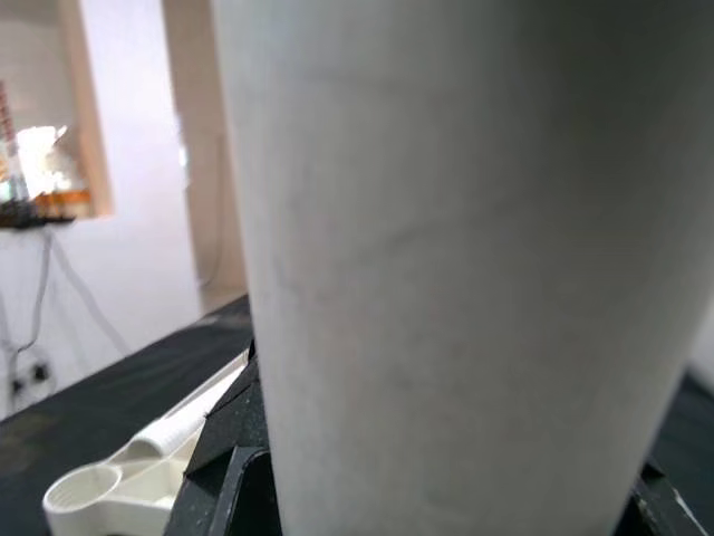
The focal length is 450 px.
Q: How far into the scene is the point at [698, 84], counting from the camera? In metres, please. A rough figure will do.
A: 0.04
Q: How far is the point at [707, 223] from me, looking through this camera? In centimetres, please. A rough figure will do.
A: 5
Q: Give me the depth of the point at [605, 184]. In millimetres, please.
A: 42
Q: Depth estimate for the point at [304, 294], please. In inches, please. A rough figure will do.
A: 2
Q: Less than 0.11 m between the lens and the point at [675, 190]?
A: Yes
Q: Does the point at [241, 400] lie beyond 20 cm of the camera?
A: No
